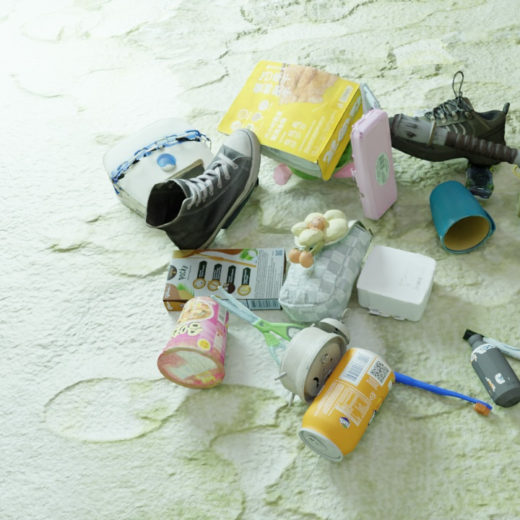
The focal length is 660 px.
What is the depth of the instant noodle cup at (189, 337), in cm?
97.0
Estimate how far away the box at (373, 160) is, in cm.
110.3
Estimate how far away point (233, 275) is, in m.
1.051
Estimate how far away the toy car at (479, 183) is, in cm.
116.8
